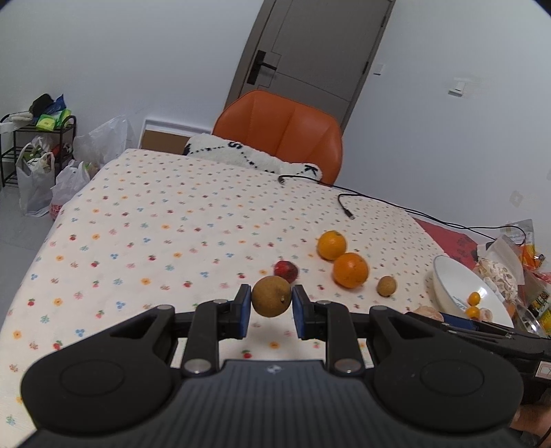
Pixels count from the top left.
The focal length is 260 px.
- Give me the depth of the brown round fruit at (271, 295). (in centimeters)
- Estimated at 14.8 cm.
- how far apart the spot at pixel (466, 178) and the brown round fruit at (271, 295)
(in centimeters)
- The distance is about 116.3 cm.
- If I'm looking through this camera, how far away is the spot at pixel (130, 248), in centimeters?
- 22.4 cm.
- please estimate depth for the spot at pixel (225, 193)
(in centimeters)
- The depth is 39.1 cm.
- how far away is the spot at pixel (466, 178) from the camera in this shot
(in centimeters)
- Maybe 88.6 cm.
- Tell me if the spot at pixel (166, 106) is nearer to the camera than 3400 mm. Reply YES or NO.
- YES
